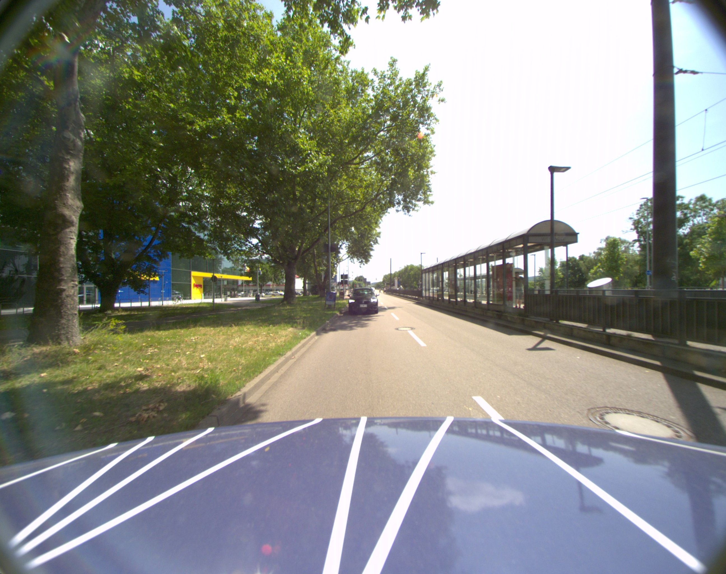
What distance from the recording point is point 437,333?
882 cm

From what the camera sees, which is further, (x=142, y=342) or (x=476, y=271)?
(x=476, y=271)

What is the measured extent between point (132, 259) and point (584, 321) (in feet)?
93.6

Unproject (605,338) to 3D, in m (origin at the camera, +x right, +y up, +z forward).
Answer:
(5.38, -1.07, 5.69)

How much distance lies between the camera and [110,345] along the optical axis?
5618 millimetres

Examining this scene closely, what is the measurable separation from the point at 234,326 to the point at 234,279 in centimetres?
5761

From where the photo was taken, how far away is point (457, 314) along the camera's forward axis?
13486 millimetres

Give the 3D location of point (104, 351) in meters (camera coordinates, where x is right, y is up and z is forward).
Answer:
(-5.68, -1.33, 5.57)

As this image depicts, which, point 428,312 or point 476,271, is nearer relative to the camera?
point 476,271

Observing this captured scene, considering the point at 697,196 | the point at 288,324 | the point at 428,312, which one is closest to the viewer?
the point at 288,324

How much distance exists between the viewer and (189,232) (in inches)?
1082

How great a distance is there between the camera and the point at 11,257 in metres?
22.4

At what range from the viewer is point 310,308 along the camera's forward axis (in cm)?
1851

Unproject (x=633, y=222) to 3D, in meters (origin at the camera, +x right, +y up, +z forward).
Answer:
(45.02, 11.30, 42.66)

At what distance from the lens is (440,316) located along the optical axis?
13.6m

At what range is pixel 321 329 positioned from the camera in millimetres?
10304

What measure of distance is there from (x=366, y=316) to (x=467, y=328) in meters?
6.79

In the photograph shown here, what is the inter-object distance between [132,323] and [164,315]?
4.90 m

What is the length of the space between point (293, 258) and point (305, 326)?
1413cm

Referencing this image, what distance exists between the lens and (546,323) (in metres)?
7.94

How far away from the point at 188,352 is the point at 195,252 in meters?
28.0

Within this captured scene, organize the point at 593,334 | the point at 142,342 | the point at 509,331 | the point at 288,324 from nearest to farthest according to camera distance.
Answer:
the point at 593,334 → the point at 142,342 → the point at 509,331 → the point at 288,324
